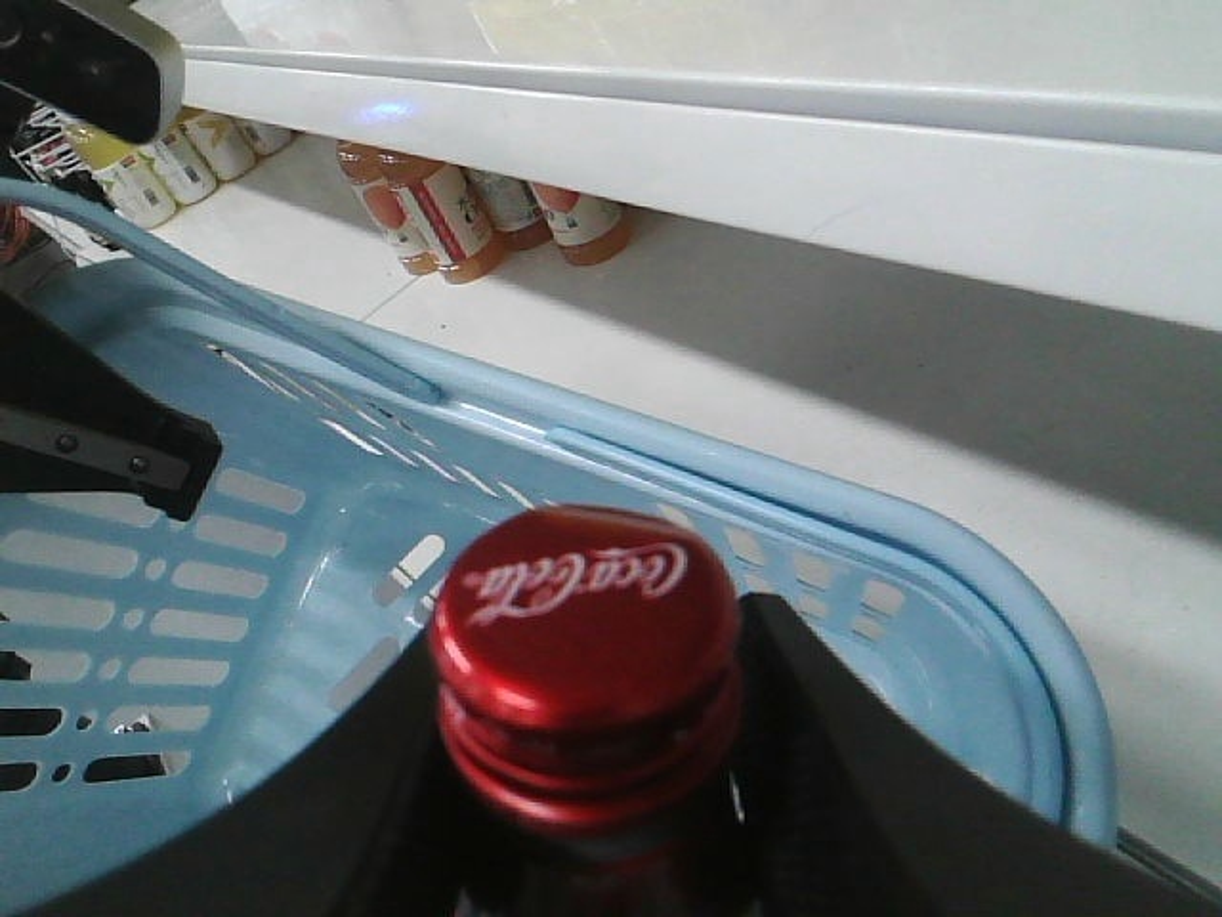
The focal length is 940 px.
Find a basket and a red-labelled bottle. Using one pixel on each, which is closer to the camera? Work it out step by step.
Basket: at (193, 648), depth: about 37.1 cm
Red-labelled bottle: at (583, 631), depth: about 8.4 cm
Compare the depths: 8.4 < 37.1
Answer: red-labelled bottle
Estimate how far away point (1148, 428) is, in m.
0.49
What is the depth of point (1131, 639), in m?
0.41
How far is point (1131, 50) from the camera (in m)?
0.17
